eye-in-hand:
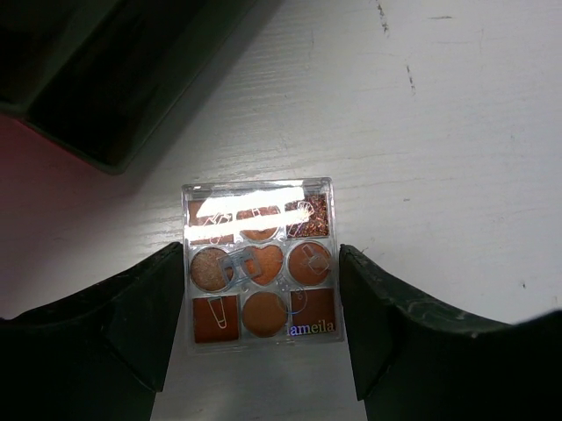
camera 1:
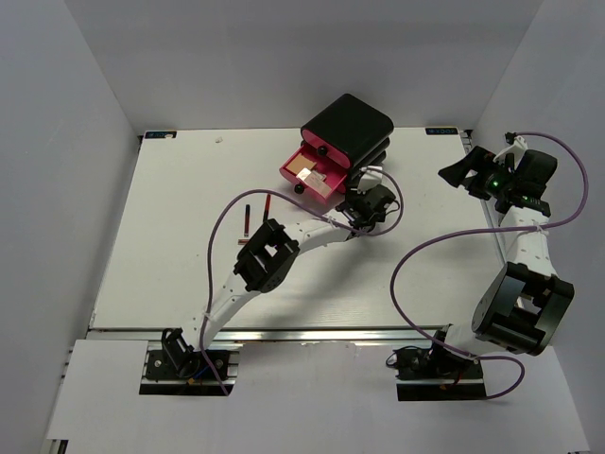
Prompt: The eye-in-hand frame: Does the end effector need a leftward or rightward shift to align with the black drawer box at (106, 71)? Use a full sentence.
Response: The black drawer box at (106, 71) is positioned to the gripper's left.

